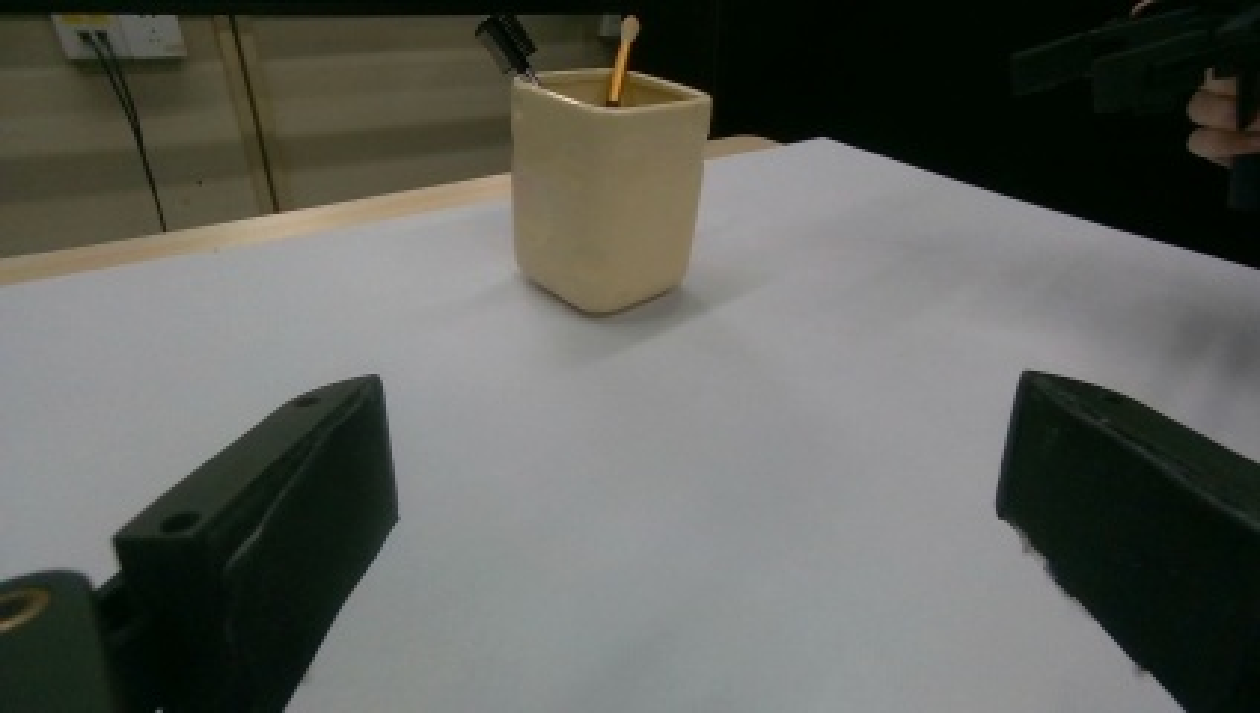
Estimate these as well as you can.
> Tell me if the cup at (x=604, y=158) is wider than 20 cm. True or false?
False.
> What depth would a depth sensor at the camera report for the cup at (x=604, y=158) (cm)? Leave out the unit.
29.4
